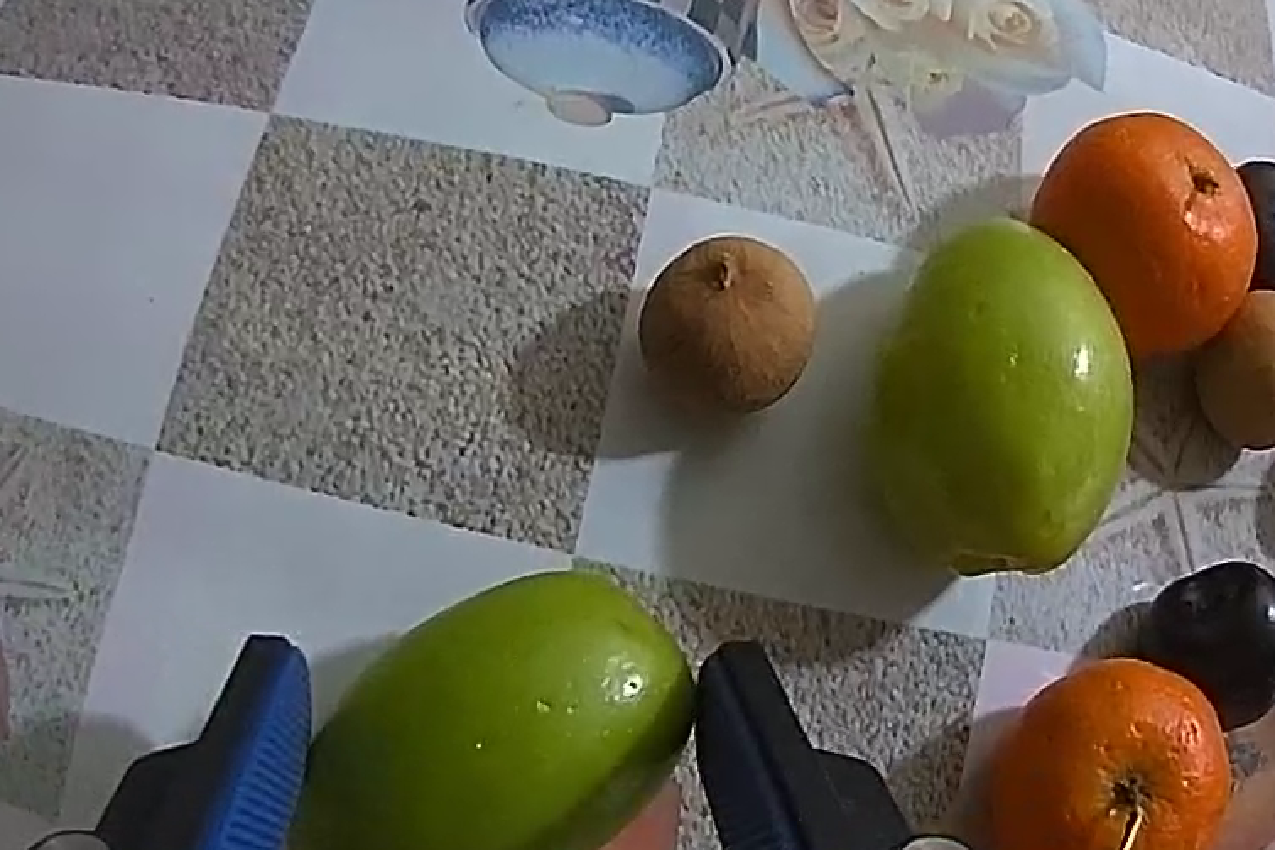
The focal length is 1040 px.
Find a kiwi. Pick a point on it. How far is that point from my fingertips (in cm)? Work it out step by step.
Where the fingertips would meet: pixel (487, 660), depth ≈ 13.1 cm
Kiwi: pixel (730, 316), depth ≈ 13.9 cm
Forward = object depth - fingertip depth = 13.9 - 13.1 = 0.8 cm
Right of the fingertips ≈ 3.3 cm
Down from the fingertips ≈ -4.5 cm
Straight-line distance = √(forward² + right² + down²) = √(0.8² + 3.3² + (-4.5)²) = 5.6 cm
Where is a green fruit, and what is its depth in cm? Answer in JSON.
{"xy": [515, 729], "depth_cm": 11.0}
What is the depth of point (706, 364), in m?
0.142
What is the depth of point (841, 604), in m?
0.149
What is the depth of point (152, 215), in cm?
17.0
